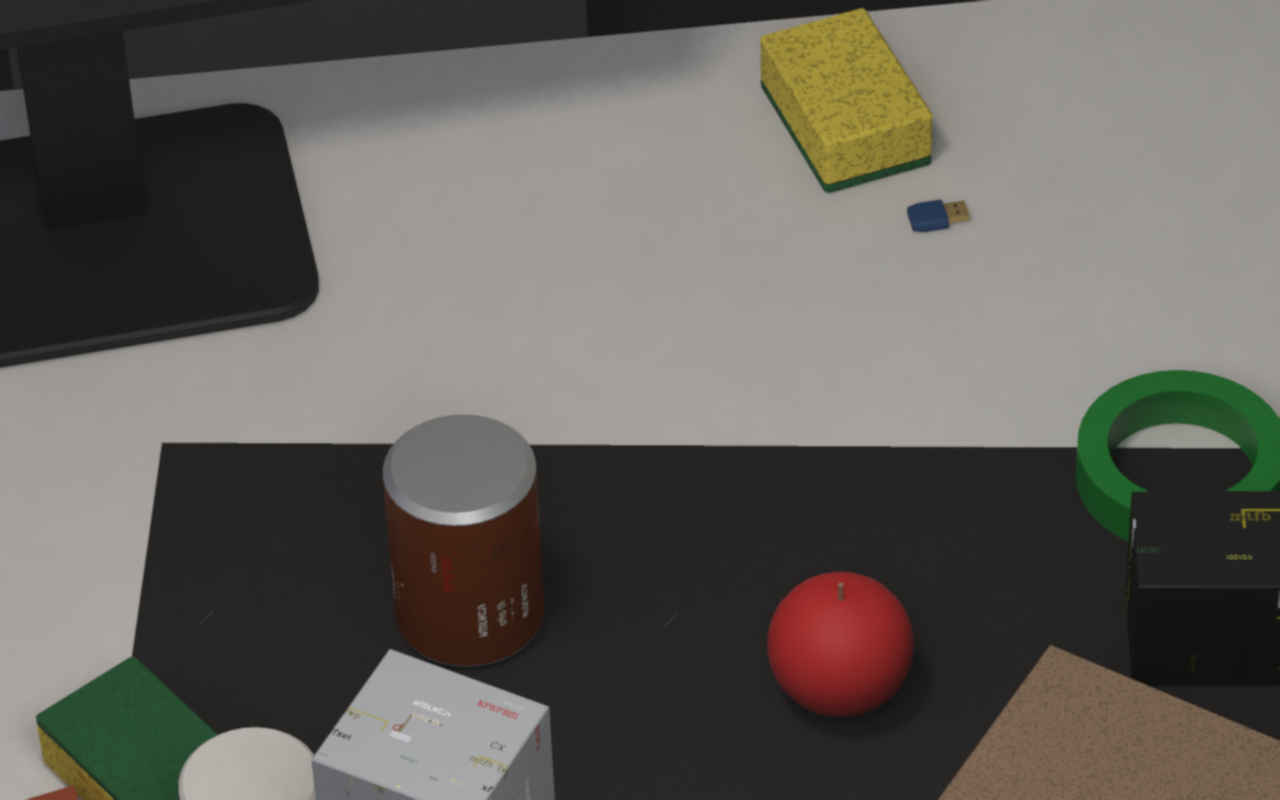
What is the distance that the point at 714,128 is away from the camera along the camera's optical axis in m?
2.711

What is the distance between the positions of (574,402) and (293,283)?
171 millimetres

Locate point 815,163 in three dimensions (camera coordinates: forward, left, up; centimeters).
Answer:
(267.2, -9.5, 12.8)

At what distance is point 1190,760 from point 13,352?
67.5 centimetres

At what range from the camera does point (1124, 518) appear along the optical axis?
8.121 ft

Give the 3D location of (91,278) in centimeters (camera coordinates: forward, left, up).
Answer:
(262.6, 29.1, 6.5)

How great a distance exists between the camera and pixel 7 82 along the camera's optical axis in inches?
156.32

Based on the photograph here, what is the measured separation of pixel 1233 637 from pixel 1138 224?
334 mm

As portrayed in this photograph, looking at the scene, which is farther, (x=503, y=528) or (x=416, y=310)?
(x=416, y=310)

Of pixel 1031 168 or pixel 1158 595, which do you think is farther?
pixel 1031 168

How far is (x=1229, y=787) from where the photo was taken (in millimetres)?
2302

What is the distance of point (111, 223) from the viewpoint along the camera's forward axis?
265.6 cm

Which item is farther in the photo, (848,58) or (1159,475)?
(848,58)

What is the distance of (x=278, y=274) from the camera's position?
8.610 ft

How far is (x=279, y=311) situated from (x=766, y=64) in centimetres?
31.1

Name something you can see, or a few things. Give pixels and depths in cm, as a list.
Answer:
- sponge (846, 100): 266.8 cm
- can (464, 539): 236.7 cm

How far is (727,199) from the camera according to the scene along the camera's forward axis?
267.1cm

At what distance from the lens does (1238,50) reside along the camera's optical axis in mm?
2745
